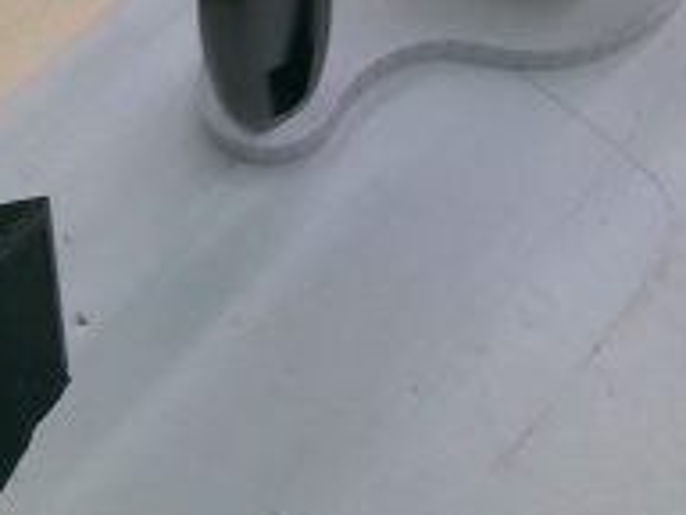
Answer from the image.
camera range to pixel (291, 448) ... 0.282 metres
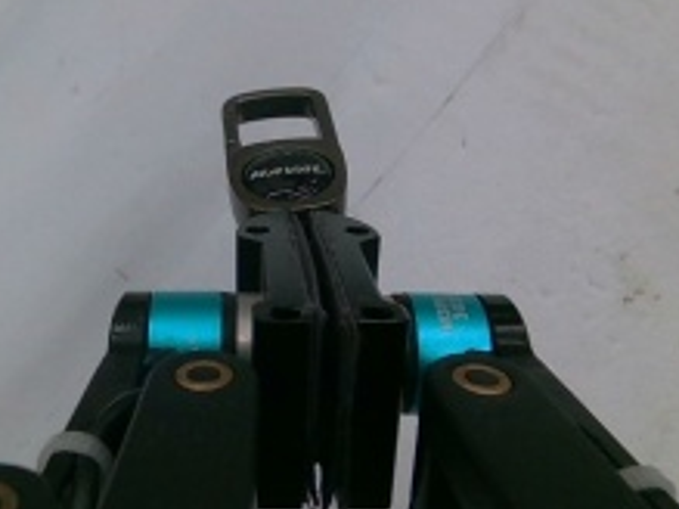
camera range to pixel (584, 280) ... 0.241 metres
